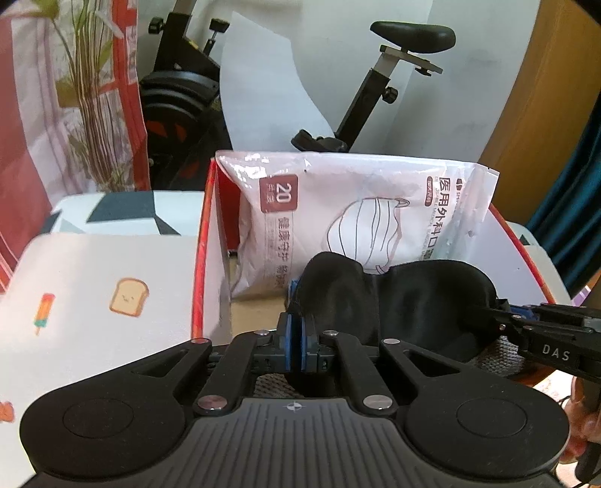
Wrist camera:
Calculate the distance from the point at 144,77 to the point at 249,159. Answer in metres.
0.667

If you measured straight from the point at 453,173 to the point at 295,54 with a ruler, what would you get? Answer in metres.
0.828

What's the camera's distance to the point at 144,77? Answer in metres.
0.571

